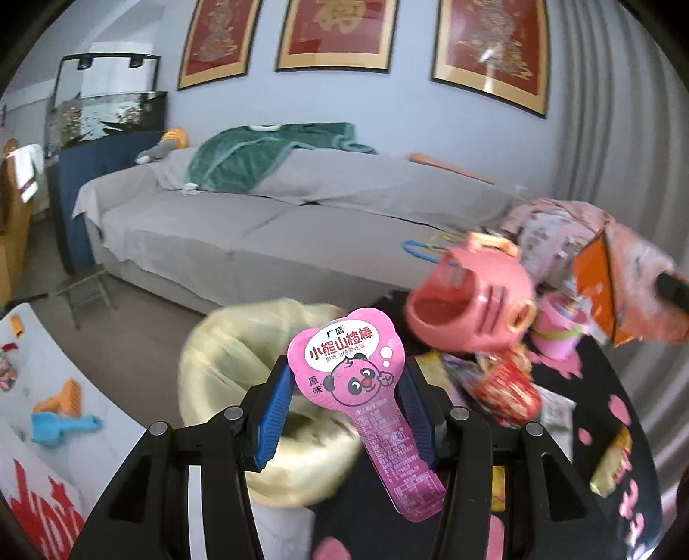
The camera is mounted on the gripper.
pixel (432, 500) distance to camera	7.6 centimetres
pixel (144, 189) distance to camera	123.2 centimetres
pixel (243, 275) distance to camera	83.0 centimetres
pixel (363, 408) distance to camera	11.1 centimetres
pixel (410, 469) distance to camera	9.1 centimetres
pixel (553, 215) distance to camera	67.0 centimetres
